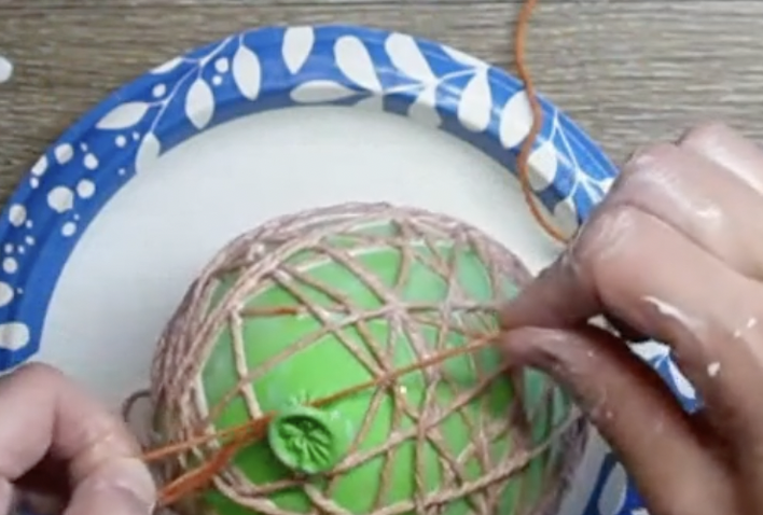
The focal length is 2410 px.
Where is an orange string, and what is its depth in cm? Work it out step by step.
Pixel: (261, 428)
Opposite edges: (161, 489), (494, 334)
Size in pixels = √((494 - 161)² + (489 - 334)²) = 367 px
True size ≈ 10.6 cm
Depth = focal length × true size / size in pixels = 2410 × 10.6 / 367 = 69.6 cm
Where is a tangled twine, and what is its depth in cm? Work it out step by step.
Pixel: (338, 317)
Opposite edges: (157, 352), (574, 411)
Size in pixels = √((574 - 157)² + (411 - 352)²) = 421 px
True size ≈ 12.2 cm
Depth = focal length × true size / size in pixels = 2410 × 12.2 / 421 = 69.8 cm
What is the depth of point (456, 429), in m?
0.686
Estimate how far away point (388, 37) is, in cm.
80.7
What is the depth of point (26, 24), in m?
0.828
